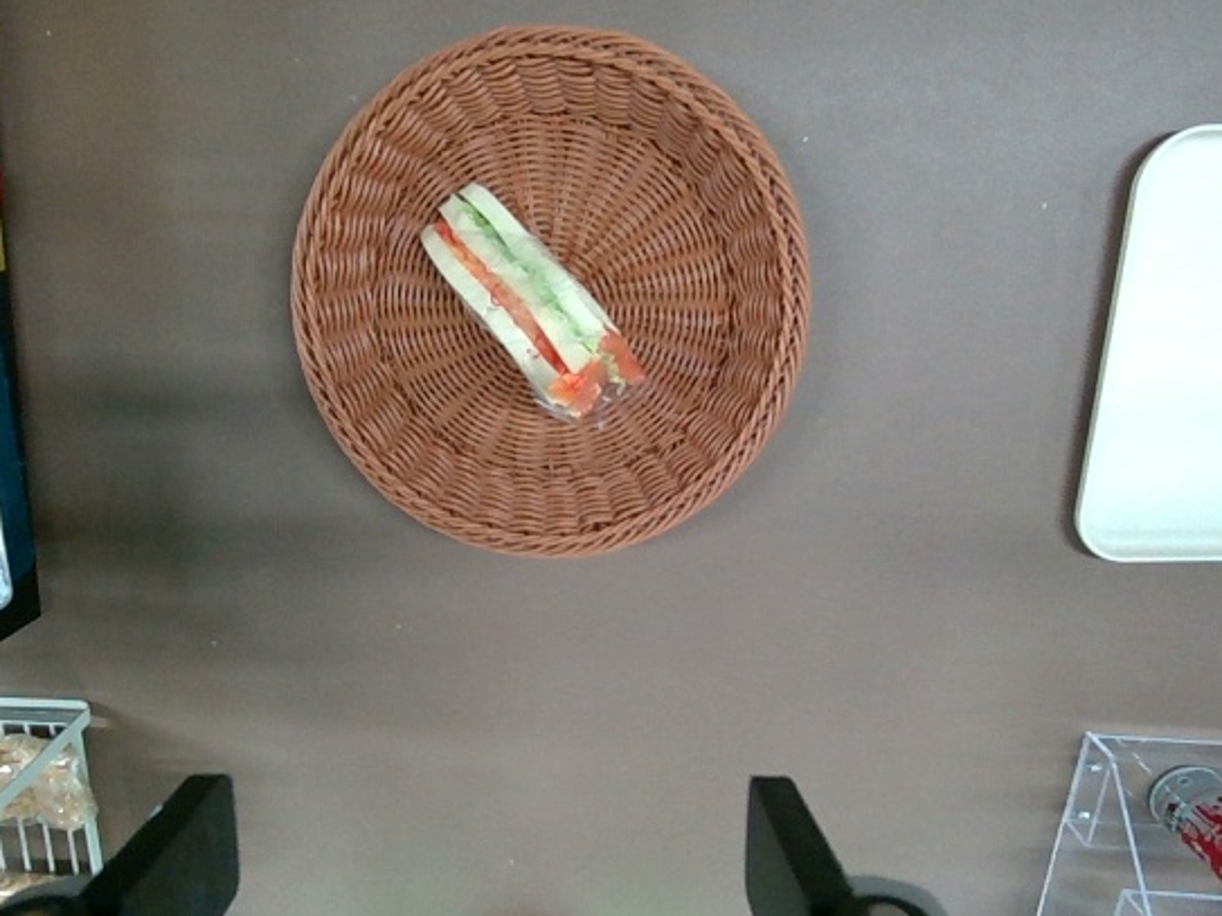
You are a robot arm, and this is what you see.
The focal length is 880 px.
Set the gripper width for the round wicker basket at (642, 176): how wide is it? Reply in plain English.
Side to side, the width of the round wicker basket at (642, 176) is about 29.1 centimeters.
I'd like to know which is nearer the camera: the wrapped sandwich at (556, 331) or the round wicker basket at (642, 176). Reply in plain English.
For the wrapped sandwich at (556, 331) versus the round wicker basket at (642, 176), closer to the camera is the wrapped sandwich.
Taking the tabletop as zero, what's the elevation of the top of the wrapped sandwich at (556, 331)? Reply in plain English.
Measured up from the tabletop, the highest point of the wrapped sandwich at (556, 331) is at 12.2 centimeters.
